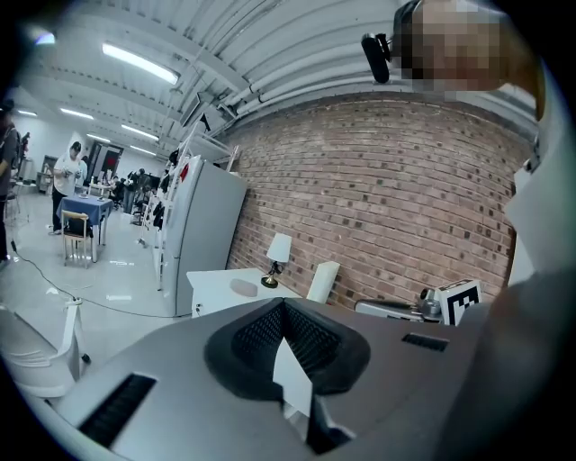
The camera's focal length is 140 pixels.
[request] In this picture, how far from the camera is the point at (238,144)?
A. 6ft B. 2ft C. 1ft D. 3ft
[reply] A
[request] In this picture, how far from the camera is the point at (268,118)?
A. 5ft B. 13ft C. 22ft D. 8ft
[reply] A
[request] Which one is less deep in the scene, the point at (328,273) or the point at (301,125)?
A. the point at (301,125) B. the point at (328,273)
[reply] B
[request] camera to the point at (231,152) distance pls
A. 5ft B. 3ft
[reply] A
